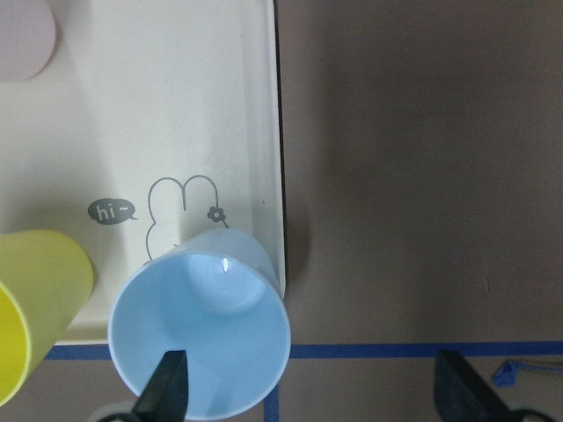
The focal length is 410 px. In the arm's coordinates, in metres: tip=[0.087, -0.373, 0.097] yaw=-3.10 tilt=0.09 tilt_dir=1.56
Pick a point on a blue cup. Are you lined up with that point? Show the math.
Blue cup: pixel (206, 299)
Spot straight below the gripper: (304, 274)
Error right in the image ≈ -0.058 m
Error up in the image ≈ -0.010 m
Image right, in the arm's axes = (cos(yaw), sin(yaw)) = (cos(-3.10), sin(-3.10)) = (-0.999, -0.042)
Image up, in the arm's axes = (-sin(yaw), cos(yaw)) = (0.042, -0.999)
Move = error right * image right + error up * image up = -0.058 * (-0.999, -0.042) + (-0.010) * (0.042, -0.999) = (0.058, 0.012) m
Goal = tip + move = (0.087, -0.373) + (0.058, 0.012) = (0.145, -0.361) m
Distance to move = sqrt(0.058^2 + 0.012^2) = 0.059 m
Lined up (within 0.02 m)? 0.059 >= 0.02, so no
